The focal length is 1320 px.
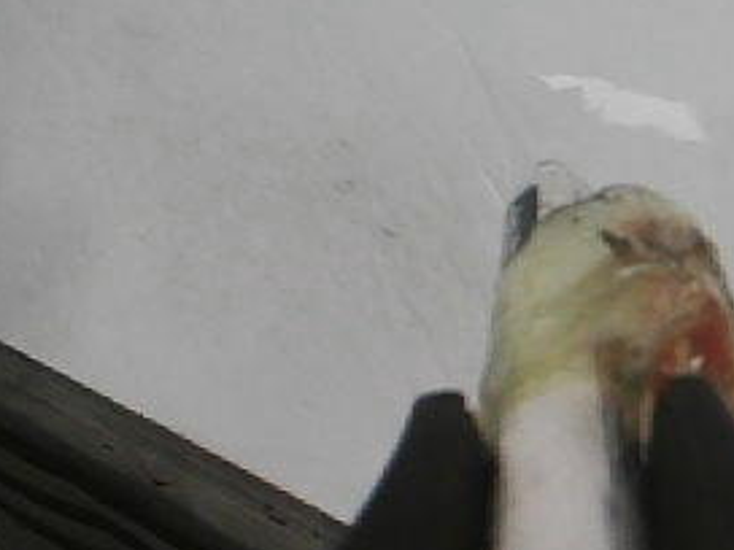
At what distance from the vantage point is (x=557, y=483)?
0.10 meters

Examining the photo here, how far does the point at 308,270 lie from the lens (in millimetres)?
370

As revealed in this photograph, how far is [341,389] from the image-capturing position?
14.36 inches

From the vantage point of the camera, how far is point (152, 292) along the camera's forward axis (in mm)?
417

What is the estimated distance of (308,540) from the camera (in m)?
0.37

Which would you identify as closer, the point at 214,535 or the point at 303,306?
the point at 303,306

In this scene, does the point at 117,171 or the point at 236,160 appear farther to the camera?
the point at 117,171

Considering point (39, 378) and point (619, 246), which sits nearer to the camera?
point (619, 246)

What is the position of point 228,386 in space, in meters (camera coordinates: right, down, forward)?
(-0.039, 0.031, 0.396)

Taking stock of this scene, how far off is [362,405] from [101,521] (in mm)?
349

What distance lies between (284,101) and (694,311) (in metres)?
0.25

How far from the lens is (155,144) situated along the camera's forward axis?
412mm

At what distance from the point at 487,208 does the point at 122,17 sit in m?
0.15

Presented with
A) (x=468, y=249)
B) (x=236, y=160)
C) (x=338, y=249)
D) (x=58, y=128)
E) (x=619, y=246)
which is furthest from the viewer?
(x=58, y=128)

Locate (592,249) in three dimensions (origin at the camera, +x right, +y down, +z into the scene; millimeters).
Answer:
(24, -3, 138)

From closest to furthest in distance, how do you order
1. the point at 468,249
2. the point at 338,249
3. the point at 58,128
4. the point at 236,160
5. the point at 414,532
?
the point at 414,532 < the point at 468,249 < the point at 338,249 < the point at 236,160 < the point at 58,128

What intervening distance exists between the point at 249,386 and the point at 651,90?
6.13 inches

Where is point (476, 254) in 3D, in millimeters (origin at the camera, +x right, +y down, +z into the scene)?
(27, -5, 329)

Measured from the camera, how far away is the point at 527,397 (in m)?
0.12

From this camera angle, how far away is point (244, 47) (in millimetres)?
382

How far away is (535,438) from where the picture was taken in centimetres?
10.8

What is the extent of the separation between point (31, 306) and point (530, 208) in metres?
0.22
